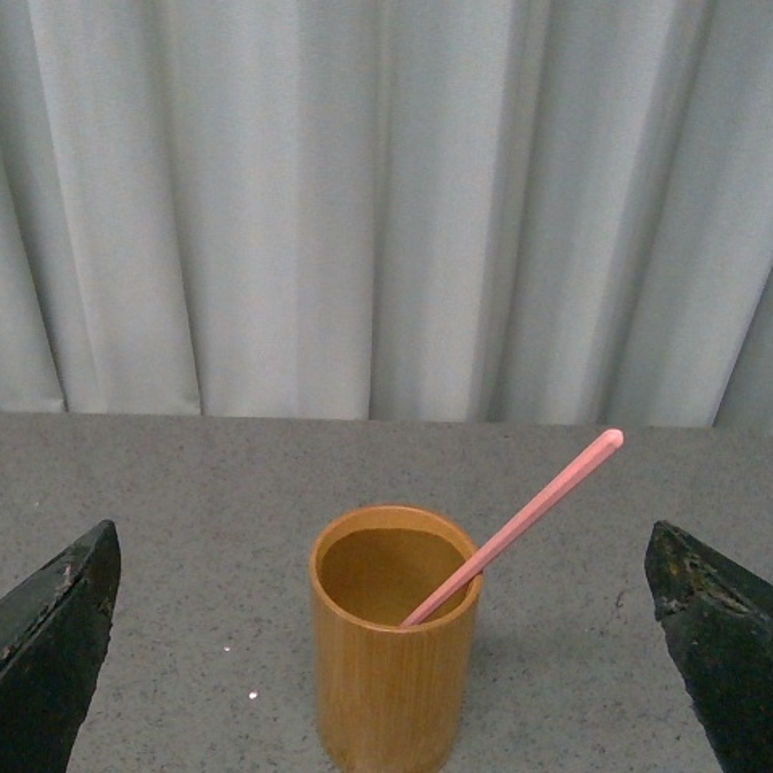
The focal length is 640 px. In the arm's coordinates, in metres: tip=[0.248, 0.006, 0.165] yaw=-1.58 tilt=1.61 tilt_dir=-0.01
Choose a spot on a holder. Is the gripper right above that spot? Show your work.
Holder: at (393, 640)
Going straight down, the gripper lands: below the image
Offset right in the image ≈ 0.019 m
Offset up in the image ≈ 0.118 m
Image right, in the arm's axes = (cos(yaw), sin(yaw)) = (cos(-1.58), sin(-1.58)) = (-0.009, -1.000)
Image up, in the arm's axes = (-sin(yaw), cos(yaw)) = (1.000, -0.009)
Move = offset right × image right + offset up × image up = 0.019 × (-0.009, -1.000) + 0.118 × (1.000, -0.009) = (0.118, -0.020) m
Goal = tip + move = (0.248, 0.006) + (0.118, -0.020) = (0.366, -0.014) m
Length of the move = √(0.118² + (-0.020)²) = 0.120 m
Lined up (within 0.02 m)? 0.120 ≥ 0.02, so no
